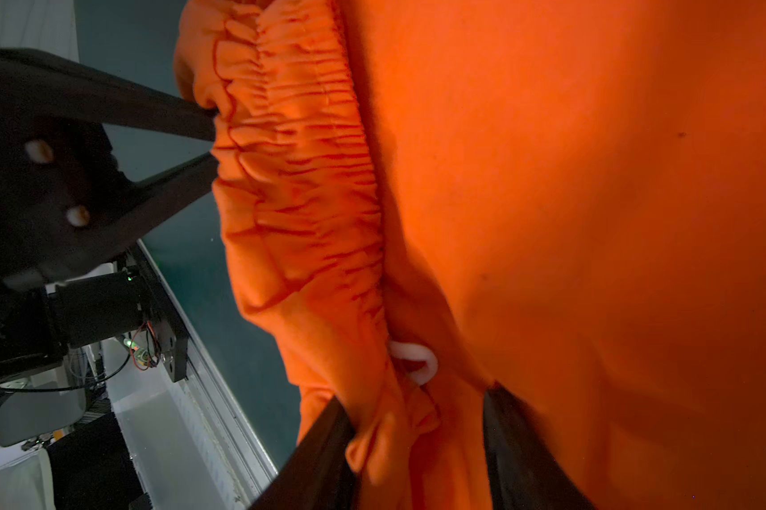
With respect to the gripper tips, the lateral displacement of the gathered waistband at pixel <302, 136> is 0.035 m to the left.
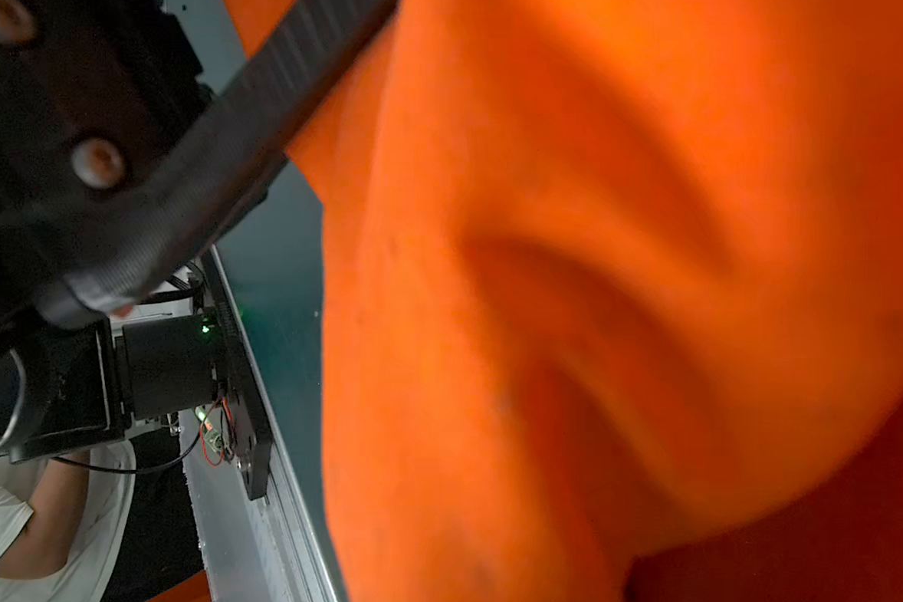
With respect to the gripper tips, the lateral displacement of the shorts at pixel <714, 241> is 0.026 m to the right.
